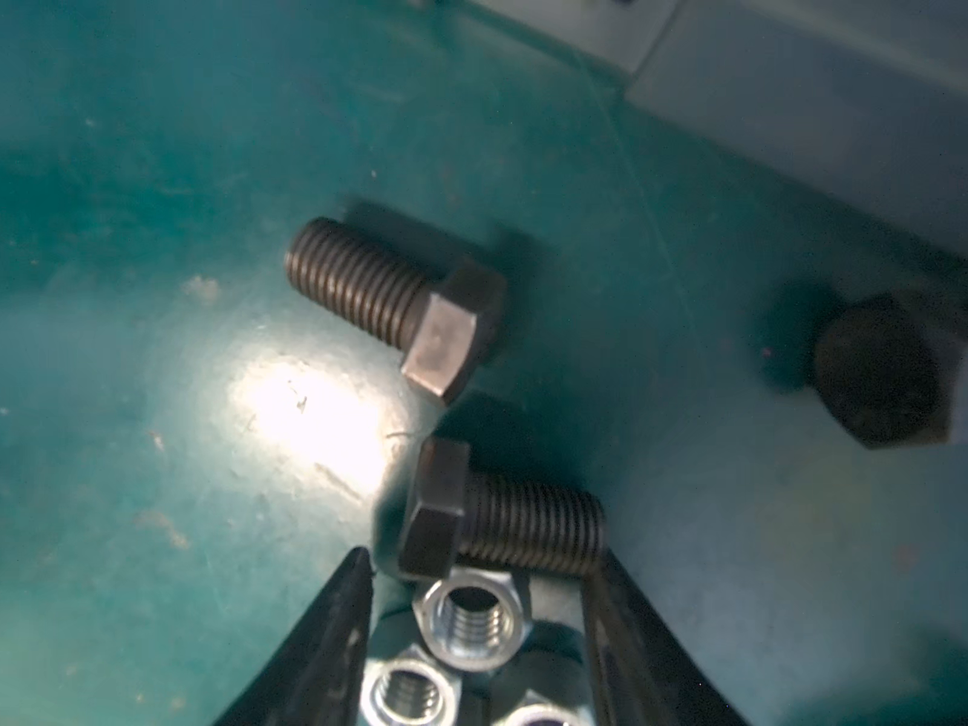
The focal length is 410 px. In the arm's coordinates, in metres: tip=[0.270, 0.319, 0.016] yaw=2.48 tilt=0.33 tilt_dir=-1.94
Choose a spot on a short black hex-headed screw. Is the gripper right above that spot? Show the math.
Short black hex-headed screw: pixel (502, 512)
Spot straight below the gripper: (483, 581)
Gap right in the picture: about 0.004 m
Gap up in the picture: about 0.024 m
Picture right, in the arm's axes = (cos(yaw), sin(yaw)) = (cos(2.48), sin(2.48)) = (-0.789, 0.614)
Picture up, in the arm's axes = (-sin(yaw), cos(yaw)) = (-0.614, -0.789)
Move = gap right * picture right + gap up * picture up = 0.004 * (-0.789, 0.614) + 0.024 * (-0.614, -0.789) = (-0.018, -0.016) m
Target = tip + move = (0.270, 0.319) + (-0.018, -0.016) = (0.252, 0.303) m
Length of the move = sqrt((-0.018)^2 + (-0.016)^2) = 0.024 m
Lined up (within 0.02 m)? 0.024 >= 0.02, so no
